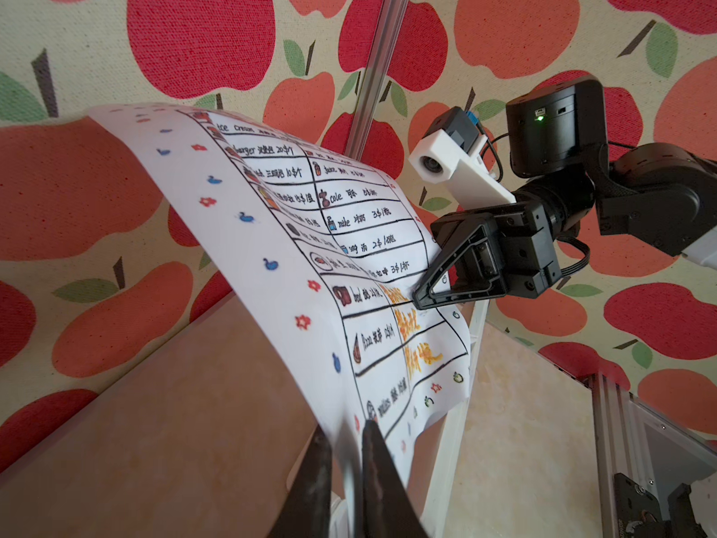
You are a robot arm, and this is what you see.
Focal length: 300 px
**Question:** Looking at this photo, what's the depth of point 503,341?
(A) 27.4 inches (B) 53.1 inches
**Answer:** (A) 27.4 inches

**Question:** What depth does the camera see point 481,375 at?
(A) 24.1 inches (B) 2.8 inches (C) 11.8 inches (D) 5.8 inches
**Answer:** (A) 24.1 inches

**Question:** I need to know: is point 274,505 nearer the camera than point 23,351 is?
(A) Yes (B) No
**Answer:** (B) No

**Question:** Estimate how far from the lens point 606,217 is.
(A) 5.5 inches (B) 9.9 inches
**Answer:** (B) 9.9 inches

**Question:** between point 44,327 and point 111,44 which is further from camera
(A) point 111,44 (B) point 44,327
**Answer:** (B) point 44,327

